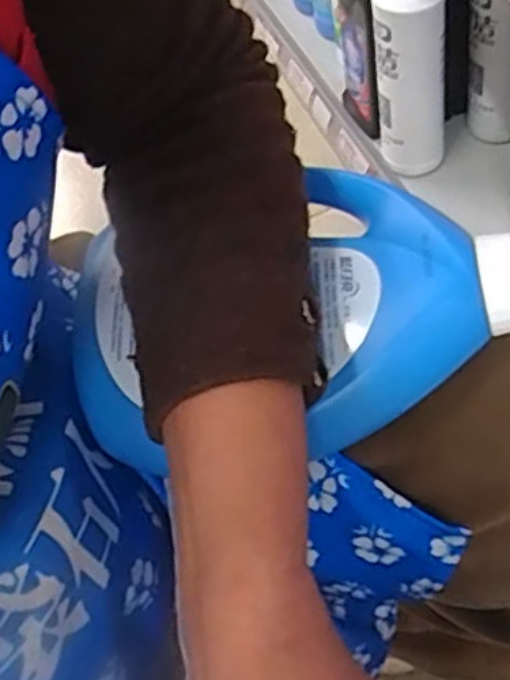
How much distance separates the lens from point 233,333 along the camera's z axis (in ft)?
0.940

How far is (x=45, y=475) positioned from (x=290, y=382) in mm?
115

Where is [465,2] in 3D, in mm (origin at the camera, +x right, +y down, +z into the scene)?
(225, -362, 811)

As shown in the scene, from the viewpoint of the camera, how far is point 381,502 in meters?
0.376

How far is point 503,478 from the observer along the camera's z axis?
0.358 metres

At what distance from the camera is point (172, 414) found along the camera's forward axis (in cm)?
29.2

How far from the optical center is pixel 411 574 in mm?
400

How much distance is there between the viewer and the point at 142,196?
32.5cm

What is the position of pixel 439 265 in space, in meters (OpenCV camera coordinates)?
(0.079, -0.032, 0.334)

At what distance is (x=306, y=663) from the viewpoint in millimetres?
238

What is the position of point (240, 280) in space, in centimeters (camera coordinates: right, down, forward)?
(-0.5, -2.2, 29.4)

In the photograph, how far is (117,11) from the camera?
286 mm

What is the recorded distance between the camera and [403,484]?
37.5 cm
